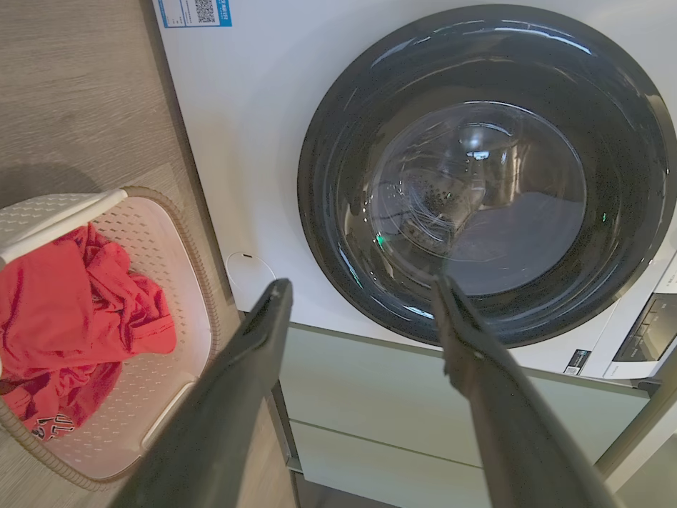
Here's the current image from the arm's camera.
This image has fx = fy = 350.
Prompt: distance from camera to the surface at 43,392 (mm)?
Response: 383

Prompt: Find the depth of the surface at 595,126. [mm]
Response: 350

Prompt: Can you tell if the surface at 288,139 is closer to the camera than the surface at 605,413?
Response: yes

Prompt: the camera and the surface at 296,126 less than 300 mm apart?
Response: no

